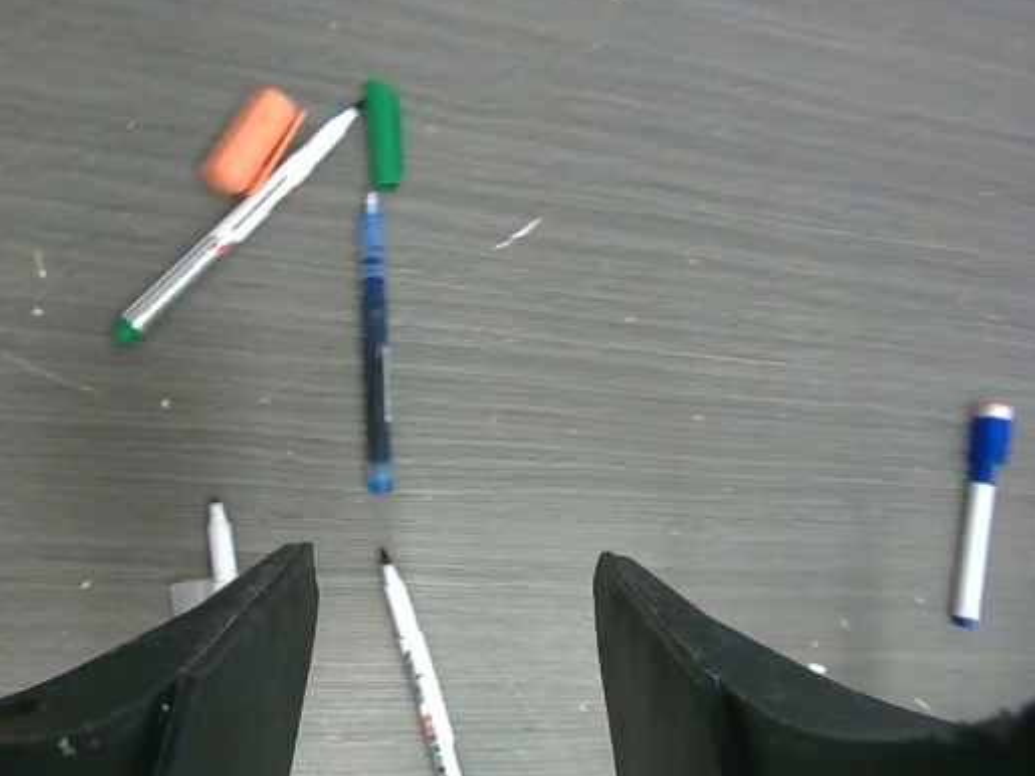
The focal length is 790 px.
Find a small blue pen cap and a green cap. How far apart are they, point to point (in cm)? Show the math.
Small blue pen cap: pixel (993, 419), depth ~ 37.9 cm
Green cap: pixel (380, 103), depth ~ 31.1 cm
Gap in the image plane ~ 31.5 cm
Depth gap = 37.9 - 31.1 = 6.8 cm
Straight-line distance = sqrt(gap in the image plane**2 + depth gap**2) = sqrt(31.5**2 + 6.8**2) = 32.2 cm
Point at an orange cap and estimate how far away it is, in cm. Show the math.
Position in the image: (252, 147)
Edges: (220, 191), (288, 96)
Apparent size = sqrt((288 - 220)**2 + (191 - 96)**2) = 117 px
True size ~ 4.4 cm
Depth = focal length * true size / apparent size = 790 * 4.4 / 117 = 29.7 cm
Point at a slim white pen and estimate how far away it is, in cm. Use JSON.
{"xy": [435, 720], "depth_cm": 31.3}
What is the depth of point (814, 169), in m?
0.372
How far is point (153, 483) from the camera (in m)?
0.294
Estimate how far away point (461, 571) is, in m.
0.323
